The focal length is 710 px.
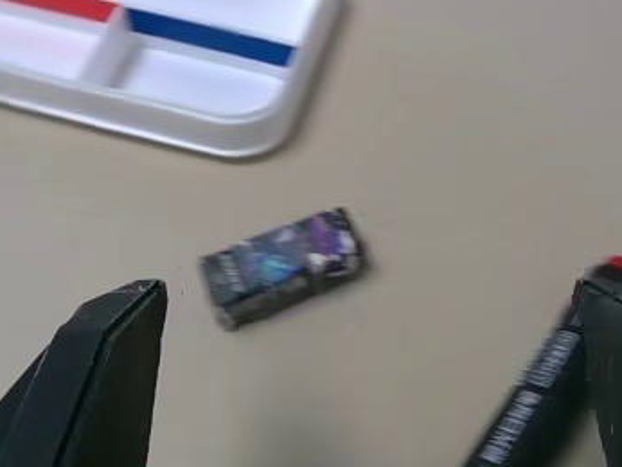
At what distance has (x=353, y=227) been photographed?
7.50 inches

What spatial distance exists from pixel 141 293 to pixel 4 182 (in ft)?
0.418

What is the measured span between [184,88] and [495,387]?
135mm

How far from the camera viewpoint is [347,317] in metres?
0.189

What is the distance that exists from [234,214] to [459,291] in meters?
0.068

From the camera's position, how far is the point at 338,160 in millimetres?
218

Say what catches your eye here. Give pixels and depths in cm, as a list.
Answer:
- block [284,266]: 18.4 cm
- marker [506,437]: 15.7 cm

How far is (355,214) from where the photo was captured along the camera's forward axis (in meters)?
0.207

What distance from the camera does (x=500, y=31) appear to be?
248 millimetres

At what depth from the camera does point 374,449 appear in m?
0.170

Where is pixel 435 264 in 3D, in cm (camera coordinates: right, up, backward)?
(3.5, -0.9, -19.8)

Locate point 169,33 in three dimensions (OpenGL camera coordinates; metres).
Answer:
(-0.047, 0.067, -0.240)

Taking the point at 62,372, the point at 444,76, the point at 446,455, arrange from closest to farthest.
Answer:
the point at 62,372
the point at 446,455
the point at 444,76

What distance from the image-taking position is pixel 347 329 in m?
0.187

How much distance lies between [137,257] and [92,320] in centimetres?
10.5

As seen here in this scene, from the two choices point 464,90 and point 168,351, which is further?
point 464,90

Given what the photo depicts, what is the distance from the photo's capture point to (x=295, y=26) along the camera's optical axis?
0.810ft

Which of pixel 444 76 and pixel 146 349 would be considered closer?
pixel 146 349
